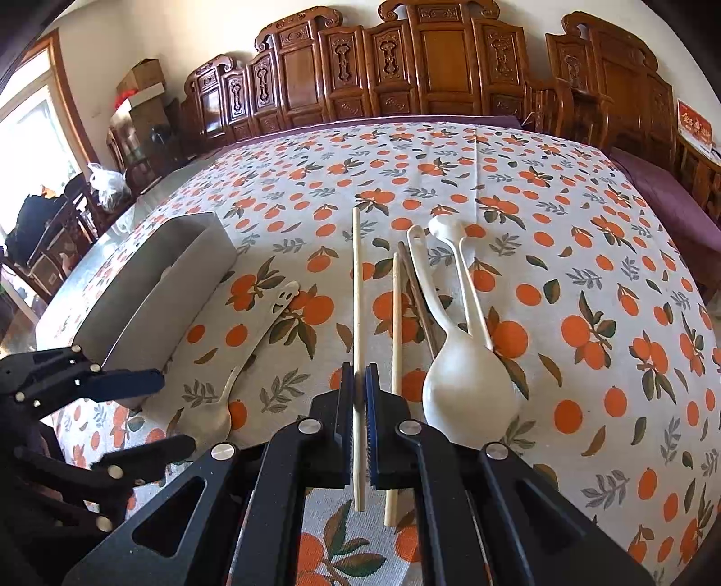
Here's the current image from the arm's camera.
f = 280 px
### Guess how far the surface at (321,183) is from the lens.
approx. 35.8 centimetres

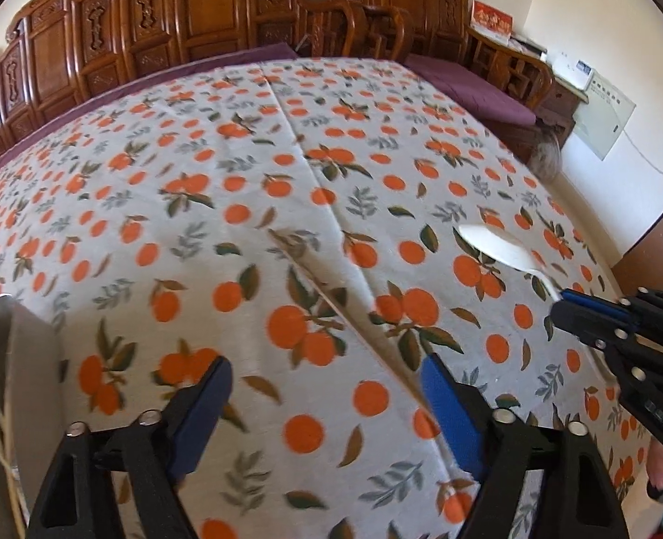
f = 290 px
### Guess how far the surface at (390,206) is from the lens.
approx. 23.0 centimetres

